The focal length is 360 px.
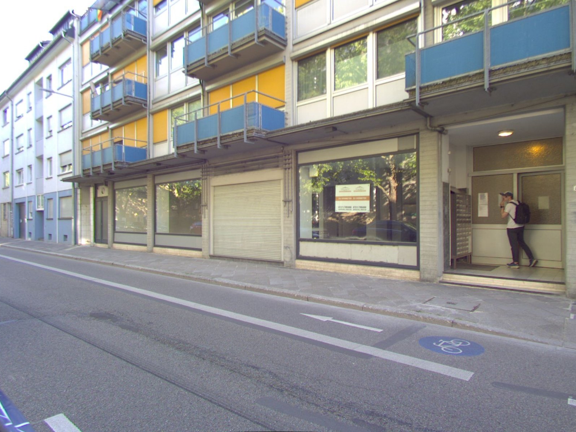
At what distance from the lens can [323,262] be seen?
388 inches

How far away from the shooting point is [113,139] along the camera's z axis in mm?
18160

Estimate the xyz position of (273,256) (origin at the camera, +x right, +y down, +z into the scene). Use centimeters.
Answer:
(-45, 121, 1106)

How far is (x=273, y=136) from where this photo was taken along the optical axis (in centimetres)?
955

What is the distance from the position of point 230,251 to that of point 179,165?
14.3 ft

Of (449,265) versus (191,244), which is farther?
(191,244)

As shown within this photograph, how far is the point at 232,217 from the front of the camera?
40.5 feet

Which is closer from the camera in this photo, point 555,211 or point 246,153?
point 555,211

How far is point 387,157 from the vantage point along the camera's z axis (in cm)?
900

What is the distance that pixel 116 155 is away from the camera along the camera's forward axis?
14.7 m

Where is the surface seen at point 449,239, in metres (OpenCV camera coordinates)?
(3.65, 0.53, 8.24)

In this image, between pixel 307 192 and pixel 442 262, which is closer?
pixel 442 262

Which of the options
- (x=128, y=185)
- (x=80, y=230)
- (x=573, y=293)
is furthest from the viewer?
(x=80, y=230)

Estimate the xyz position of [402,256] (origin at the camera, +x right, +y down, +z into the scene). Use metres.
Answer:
(2.67, 0.91, 8.47)

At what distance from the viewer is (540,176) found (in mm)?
8813

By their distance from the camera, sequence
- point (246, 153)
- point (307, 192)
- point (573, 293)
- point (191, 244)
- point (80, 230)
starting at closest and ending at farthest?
point (573, 293) → point (307, 192) → point (246, 153) → point (191, 244) → point (80, 230)

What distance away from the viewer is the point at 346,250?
9430 mm

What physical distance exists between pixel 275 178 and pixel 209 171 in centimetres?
304

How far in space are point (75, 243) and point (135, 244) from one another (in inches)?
285

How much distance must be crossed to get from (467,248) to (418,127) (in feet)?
12.2

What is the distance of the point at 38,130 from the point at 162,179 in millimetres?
18697

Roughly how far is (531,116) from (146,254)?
46.3ft

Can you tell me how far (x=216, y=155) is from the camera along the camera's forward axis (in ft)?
40.0
